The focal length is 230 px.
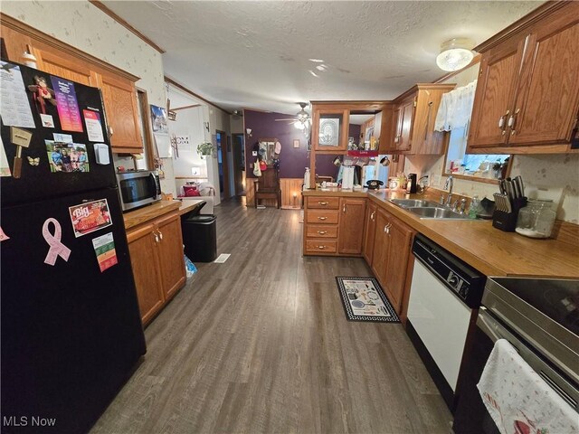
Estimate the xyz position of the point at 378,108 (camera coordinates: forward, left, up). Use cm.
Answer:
(302, -116, 142)

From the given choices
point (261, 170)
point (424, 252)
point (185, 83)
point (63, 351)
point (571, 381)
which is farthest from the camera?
point (261, 170)

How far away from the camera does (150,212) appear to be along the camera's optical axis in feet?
6.01

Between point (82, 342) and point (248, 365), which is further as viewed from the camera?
point (248, 365)

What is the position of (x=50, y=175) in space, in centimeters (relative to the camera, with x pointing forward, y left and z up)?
(95, 98, 17)

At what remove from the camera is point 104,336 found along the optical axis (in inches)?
47.7

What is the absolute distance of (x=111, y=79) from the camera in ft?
5.75

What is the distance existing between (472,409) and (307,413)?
0.78 metres

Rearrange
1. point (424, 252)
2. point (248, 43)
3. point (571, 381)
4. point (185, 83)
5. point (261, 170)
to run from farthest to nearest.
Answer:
point (261, 170) → point (185, 83) → point (248, 43) → point (424, 252) → point (571, 381)

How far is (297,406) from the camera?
129 centimetres

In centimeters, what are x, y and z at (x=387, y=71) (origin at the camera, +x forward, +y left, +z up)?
(259, -109, 162)

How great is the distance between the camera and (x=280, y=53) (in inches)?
95.0

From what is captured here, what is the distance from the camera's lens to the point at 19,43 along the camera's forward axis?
4.15 feet

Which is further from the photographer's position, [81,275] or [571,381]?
[81,275]

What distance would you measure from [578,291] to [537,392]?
46 centimetres

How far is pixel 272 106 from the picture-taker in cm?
537

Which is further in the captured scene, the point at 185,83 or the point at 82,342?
the point at 185,83

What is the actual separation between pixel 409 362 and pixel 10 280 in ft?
6.90

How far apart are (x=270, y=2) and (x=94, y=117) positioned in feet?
4.52

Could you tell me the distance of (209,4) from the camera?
1.74 m

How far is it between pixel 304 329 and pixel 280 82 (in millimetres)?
3356

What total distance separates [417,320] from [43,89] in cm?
234

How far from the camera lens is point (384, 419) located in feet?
4.04
